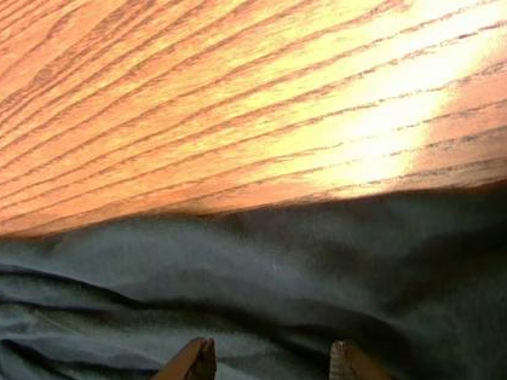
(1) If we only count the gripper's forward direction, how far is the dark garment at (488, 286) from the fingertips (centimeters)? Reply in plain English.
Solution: Along the tool axis, the dark garment sits beyond the tool tip by 3.1 centimetres.
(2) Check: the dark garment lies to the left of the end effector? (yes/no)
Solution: no
